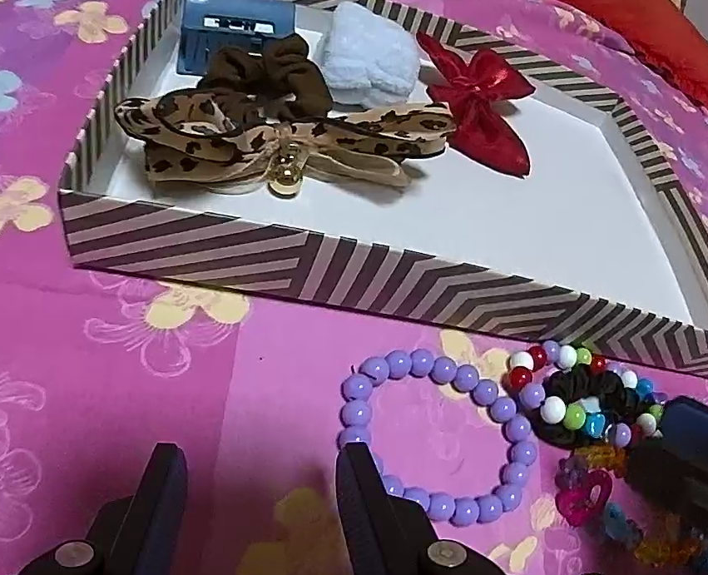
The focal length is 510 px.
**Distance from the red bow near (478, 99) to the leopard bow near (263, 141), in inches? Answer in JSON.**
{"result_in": 5.9}

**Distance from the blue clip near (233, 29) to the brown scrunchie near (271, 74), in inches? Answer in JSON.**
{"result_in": 1.8}

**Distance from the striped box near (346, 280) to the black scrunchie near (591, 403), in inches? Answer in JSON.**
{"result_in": 4.5}

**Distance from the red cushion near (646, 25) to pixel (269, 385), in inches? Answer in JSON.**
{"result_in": 33.3}

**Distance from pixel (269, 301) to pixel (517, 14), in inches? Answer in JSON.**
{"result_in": 17.7}

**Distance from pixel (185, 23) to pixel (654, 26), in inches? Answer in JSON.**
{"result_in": 30.5}

